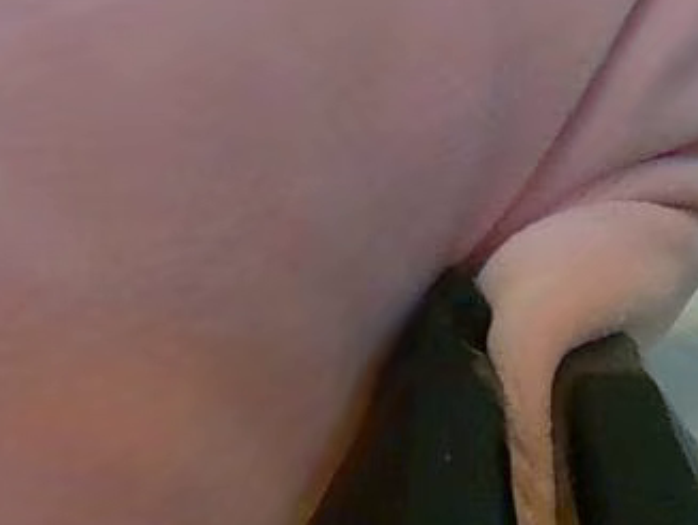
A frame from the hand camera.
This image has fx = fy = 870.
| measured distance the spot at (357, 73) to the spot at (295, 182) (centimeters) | 1.2 |
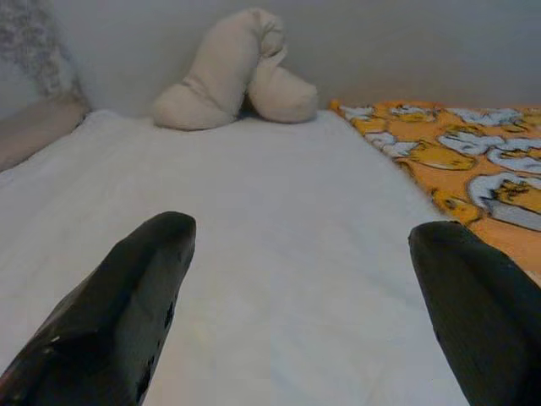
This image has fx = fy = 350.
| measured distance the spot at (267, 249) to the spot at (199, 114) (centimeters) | 59.2 |
